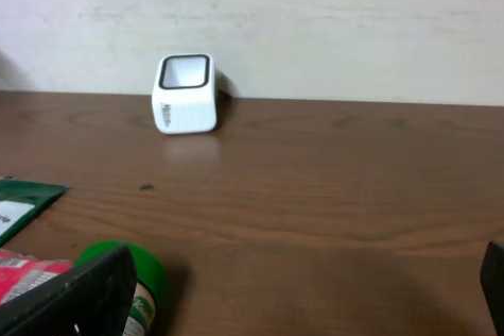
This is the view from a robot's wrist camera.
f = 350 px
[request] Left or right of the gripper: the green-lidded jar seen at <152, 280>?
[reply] Left.
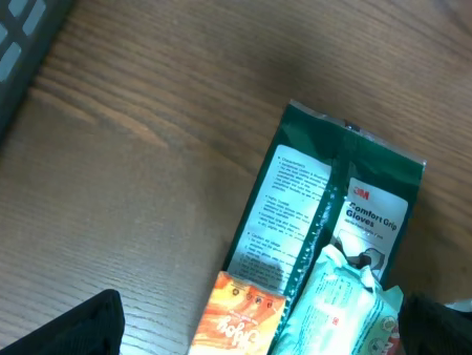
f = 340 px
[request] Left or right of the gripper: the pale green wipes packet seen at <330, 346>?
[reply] Right.
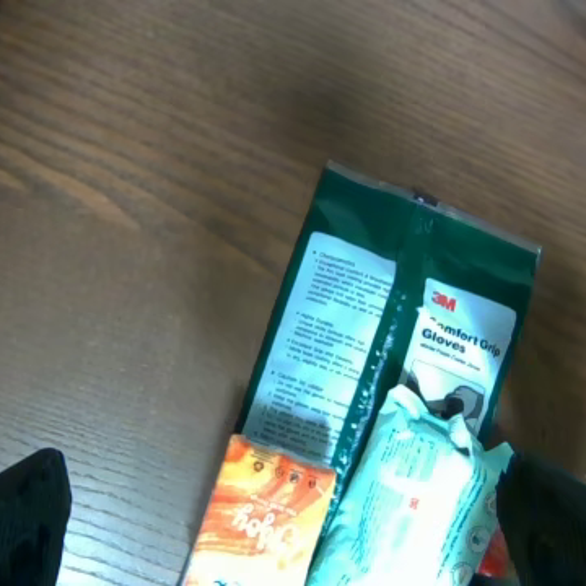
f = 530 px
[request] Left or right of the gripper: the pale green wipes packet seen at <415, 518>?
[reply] Right.
